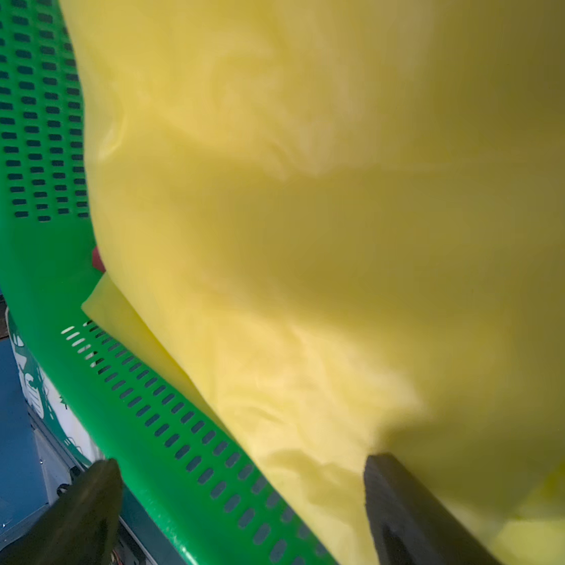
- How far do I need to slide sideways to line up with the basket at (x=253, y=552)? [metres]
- right by 0.007 m
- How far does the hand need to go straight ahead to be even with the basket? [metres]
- ~0.006 m
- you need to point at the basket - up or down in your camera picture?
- down
